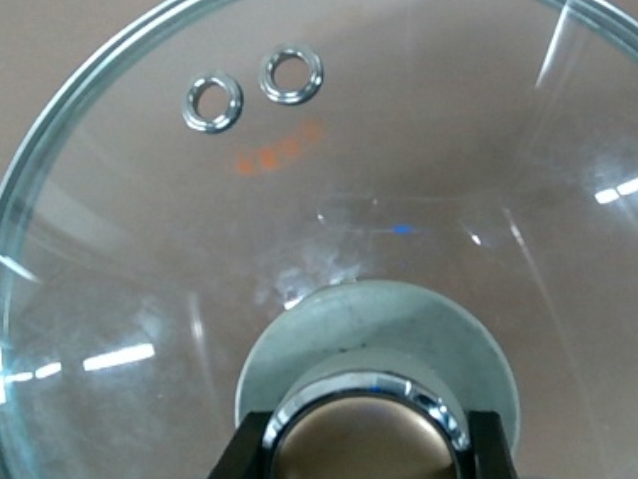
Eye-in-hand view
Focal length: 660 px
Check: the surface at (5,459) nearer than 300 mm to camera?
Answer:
Yes
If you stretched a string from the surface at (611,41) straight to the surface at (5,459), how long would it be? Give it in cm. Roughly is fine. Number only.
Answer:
24
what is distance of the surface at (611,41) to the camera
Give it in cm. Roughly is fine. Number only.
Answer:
19
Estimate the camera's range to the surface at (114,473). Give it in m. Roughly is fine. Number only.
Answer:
0.24
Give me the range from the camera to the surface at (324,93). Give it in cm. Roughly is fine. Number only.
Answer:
22
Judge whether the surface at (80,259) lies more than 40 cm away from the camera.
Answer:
No
